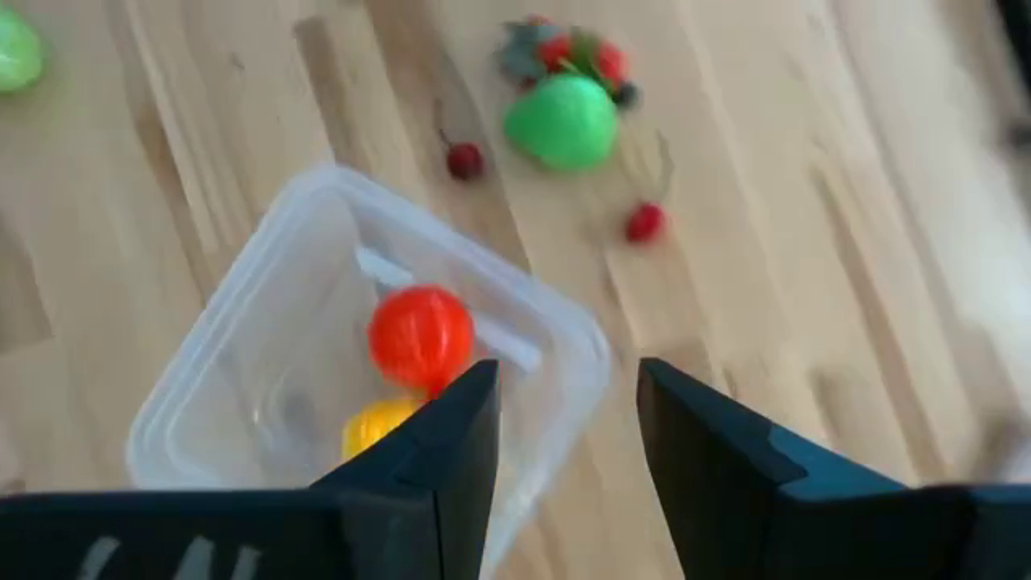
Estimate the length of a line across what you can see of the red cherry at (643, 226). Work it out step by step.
True size ≈ 2.3 cm
Endpoints: (638, 242), (652, 203)
Size in pixels = √((652 − 638)² + (242 − 203)²) = 41 px
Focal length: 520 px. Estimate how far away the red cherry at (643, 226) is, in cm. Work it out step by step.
Depth = focal length × true size / size in pixels = 520 × 2.3 / 41 = 29.2 cm
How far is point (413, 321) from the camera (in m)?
0.26
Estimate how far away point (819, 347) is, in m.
0.30
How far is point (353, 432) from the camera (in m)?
0.27
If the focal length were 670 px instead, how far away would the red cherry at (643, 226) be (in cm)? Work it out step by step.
Depth = focal length × true size / size in pixels = 670 × 2.3 / 41 = 37.6 cm
